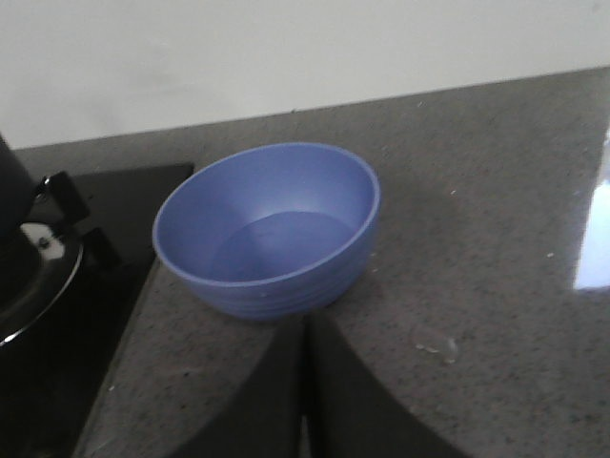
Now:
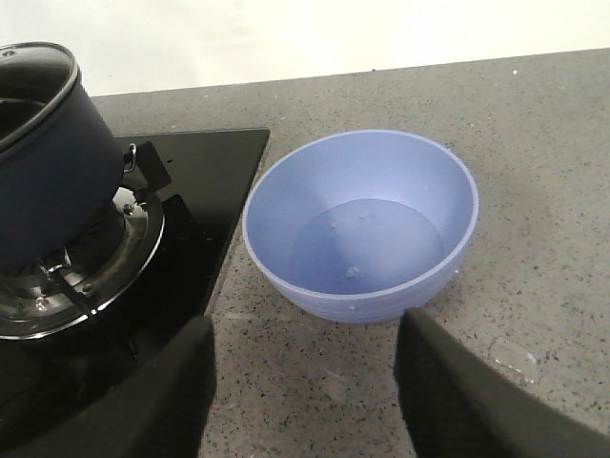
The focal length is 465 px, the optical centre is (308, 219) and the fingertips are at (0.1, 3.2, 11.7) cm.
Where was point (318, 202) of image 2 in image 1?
[239, 216]
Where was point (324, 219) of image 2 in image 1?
[245, 232]
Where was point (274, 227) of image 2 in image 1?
[190, 238]
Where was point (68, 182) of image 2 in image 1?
out of view
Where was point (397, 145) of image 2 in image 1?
[307, 156]
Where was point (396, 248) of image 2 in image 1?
[311, 247]
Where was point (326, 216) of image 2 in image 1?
[247, 228]
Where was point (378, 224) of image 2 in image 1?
[297, 231]
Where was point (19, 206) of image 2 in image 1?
out of view
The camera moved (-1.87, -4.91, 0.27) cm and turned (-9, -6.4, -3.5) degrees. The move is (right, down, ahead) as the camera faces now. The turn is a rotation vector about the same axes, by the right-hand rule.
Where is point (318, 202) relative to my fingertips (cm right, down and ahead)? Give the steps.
Same point in image 1: (239, 216)
Lens distortion: small
Corrected for the turn = (239, 216) rotated by (9, 6.4, 3.5) degrees = (293, 140)
Disparity in y = 140 - 202 = -62 px
Pixels from centre = 140 - 219 = -79 px
Depth = (focal length · move down - pixels from centre · move ahead) / disparity = (465 · (-4.91) - (-79) · 0.27) / (-62) = (-2283.15 - (-21.33)) / (-62) = -2261.82 / (-62) = 36.5 cm
Right of the camera = (x - centre x) · depth / focal length = (318 - 308) · 36.5 / 465 = 0.8 cm
Down from the camera = (y - centre y) · depth / focal length = (202 - 219) · 36.5 / 465 = -1.3 cm
Offset = (right, down, depth) - fingertips = (0.8, -1.3, 36.5) - (0.1, 3.2, 11.7) = (0.7, -4.5, 24.8) cm
Is that point where the fingertips would close? no
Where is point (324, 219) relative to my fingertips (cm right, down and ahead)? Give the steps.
Same point in image 1: (245, 232)
Lens distortion: small
Corrected for the turn = (245, 232) rotated by (9, 6.4, 3.5) degrees = (299, 156)
Disparity in y = 156 - 219 = -63 px
Pixels from centre = 156 - 219 = -63 px
Depth = (focal length · move down - pixels from centre · move ahead) / disparity = (465 · (-4.91) - (-63) · 0.27) / (-63) = (-2283.15 - (-17.01)) / (-63) = -2266.14 / (-63) = 36.0 cm
Right of the camera = (x - centre x) · depth / focal length = (324 - 308) · 36.0 / 465 = 1.2 cm
Down from the camera = (y - centre y) · depth / focal length = (219 - 219) · 36.0 / 465 = 0.0 cm
Offset = (right, down, depth) - fingertips = (1.2, 0.0, 36.0) - (0.1, 3.2, 11.7) = (1.1, -3.2, 24.3) cm
Is that point where the fingertips would close? no
